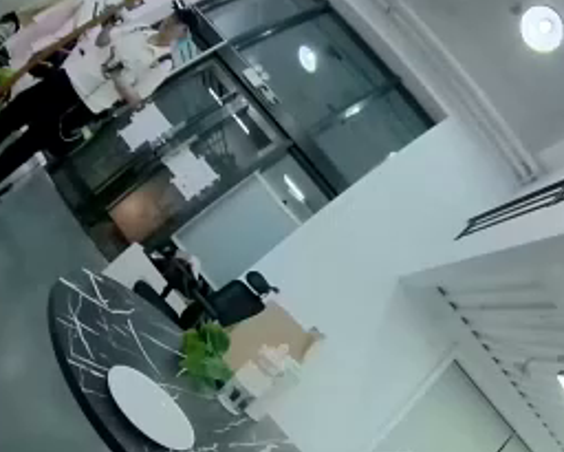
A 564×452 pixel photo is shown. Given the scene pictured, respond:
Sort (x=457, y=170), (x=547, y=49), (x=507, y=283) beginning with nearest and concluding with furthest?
(x=507, y=283) < (x=547, y=49) < (x=457, y=170)

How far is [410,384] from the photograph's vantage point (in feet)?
10.943

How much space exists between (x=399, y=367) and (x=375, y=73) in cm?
418.1

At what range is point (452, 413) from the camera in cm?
330.6

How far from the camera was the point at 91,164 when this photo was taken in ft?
13.581

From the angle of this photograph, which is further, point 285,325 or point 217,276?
point 217,276

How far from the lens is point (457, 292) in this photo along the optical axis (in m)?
3.307

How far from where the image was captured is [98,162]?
13.612 feet

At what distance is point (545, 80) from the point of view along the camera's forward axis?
3.354 metres

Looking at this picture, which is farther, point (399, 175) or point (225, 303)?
point (399, 175)

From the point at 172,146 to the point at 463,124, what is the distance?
381.8cm

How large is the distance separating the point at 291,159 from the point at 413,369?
9.749 feet

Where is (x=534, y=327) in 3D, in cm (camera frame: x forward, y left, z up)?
(239.5, -231.7, -89.4)

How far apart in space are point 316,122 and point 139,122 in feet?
7.248

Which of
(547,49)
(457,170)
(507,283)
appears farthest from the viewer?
(457,170)

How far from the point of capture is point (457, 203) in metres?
3.903

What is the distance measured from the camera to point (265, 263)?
359.0 cm

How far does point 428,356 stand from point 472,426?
1.261 meters

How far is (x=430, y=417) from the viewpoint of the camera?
10.784 feet

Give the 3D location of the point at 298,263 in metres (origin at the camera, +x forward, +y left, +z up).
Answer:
(3.604, -0.168, -0.396)

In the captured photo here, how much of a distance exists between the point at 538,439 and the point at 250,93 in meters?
6.278

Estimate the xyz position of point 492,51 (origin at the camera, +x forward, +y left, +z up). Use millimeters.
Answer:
(3823, -2649, 2545)
